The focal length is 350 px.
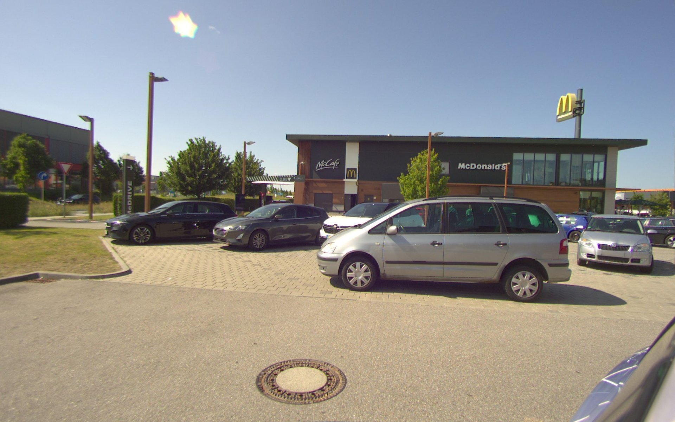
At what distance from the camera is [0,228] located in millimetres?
14010

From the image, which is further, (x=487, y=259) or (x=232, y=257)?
(x=232, y=257)

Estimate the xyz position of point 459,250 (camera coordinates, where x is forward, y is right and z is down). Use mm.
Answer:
(6041, 2187, 723)

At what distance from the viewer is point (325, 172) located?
44.4 metres

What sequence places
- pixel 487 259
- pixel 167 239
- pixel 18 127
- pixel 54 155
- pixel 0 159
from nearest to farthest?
pixel 487 259, pixel 167 239, pixel 0 159, pixel 18 127, pixel 54 155

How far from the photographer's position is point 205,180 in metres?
28.5

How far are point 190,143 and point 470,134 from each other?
99.6 feet

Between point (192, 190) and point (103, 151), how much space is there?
1521 inches

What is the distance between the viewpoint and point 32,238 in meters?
11.3

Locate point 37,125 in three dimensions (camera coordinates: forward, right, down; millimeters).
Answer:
(53609, -45387, -12048)

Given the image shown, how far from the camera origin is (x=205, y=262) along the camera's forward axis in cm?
843

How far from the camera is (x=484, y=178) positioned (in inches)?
1651

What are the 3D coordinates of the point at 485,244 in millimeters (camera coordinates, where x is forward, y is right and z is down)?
(6012, 2623, 619)

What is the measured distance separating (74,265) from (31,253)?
6.71 feet

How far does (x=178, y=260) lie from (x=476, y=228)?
22.3 feet

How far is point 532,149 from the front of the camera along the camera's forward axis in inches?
1623

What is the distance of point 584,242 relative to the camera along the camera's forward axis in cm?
994

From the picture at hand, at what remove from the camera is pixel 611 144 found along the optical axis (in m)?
39.8

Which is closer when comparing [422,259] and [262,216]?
[422,259]

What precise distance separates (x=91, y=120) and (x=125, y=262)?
17248 millimetres

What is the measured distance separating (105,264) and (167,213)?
418 cm

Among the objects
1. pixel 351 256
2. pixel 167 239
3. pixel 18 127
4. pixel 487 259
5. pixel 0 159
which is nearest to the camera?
pixel 487 259

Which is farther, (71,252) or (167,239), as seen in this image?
(167,239)
